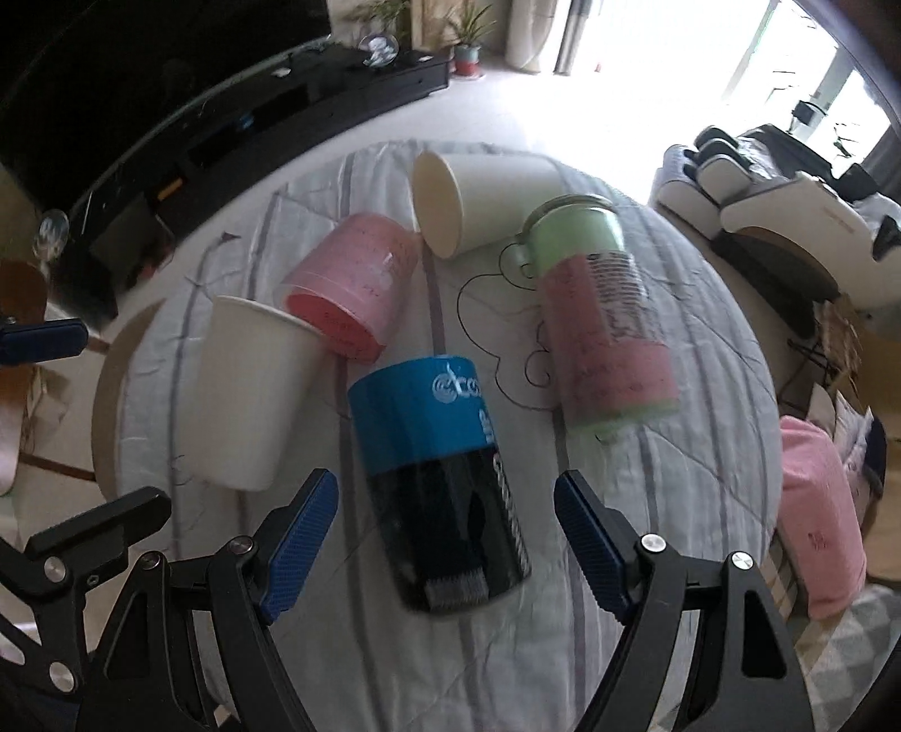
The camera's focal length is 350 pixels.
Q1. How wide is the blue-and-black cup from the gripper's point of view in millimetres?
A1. 58 mm

